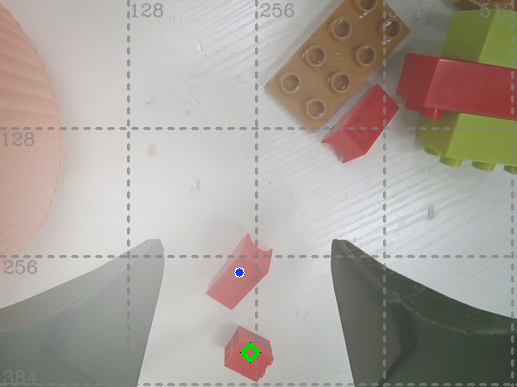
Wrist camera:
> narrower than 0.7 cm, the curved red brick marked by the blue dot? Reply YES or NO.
NO.
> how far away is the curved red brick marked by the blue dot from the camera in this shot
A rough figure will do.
The distance between the lens and the curved red brick marked by the blue dot is 18 cm.
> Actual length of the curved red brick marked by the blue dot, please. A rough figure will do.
The actual length of the curved red brick marked by the blue dot is close to 3 cm.
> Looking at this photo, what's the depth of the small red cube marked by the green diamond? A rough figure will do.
Seen from the camera, the small red cube marked by the green diamond lies at a depth of 19 cm.
